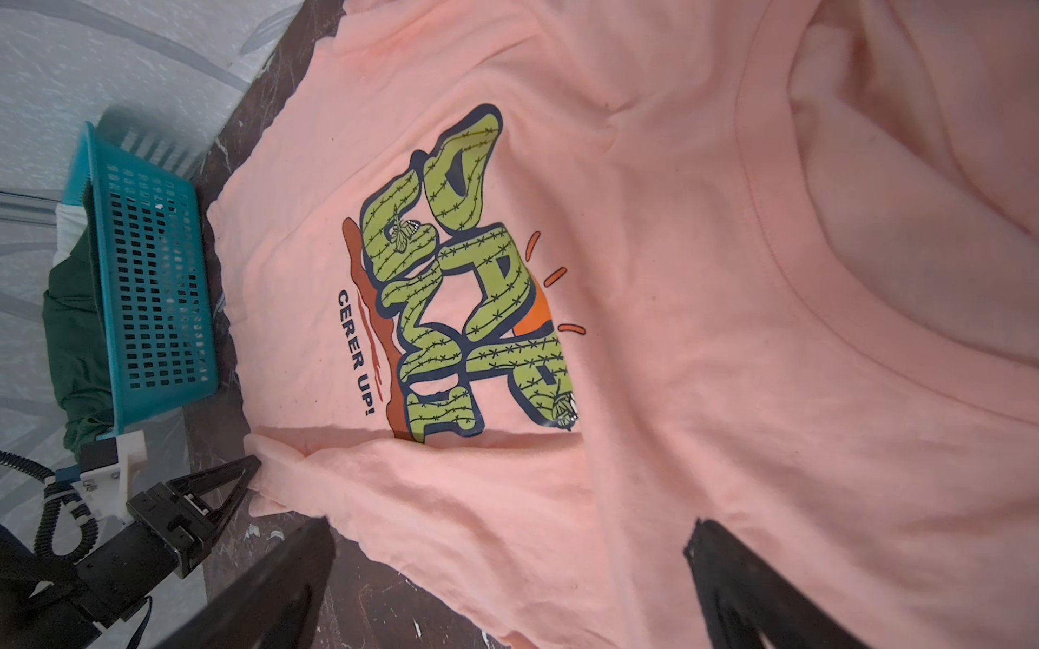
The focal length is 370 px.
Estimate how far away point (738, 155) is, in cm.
15.5
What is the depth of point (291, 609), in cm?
7.9
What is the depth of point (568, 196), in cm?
20.0
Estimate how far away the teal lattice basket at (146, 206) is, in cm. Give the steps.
Physical size ≈ 29.9 cm
Edge pixels: (121, 150), (173, 407)
Size in pixels = √((173 − 121)² + (407 − 150)²) = 262 px
Distance = focal length × physical size ÷ size in pixels = 370 × 29.9 ÷ 262 = 42.2 cm
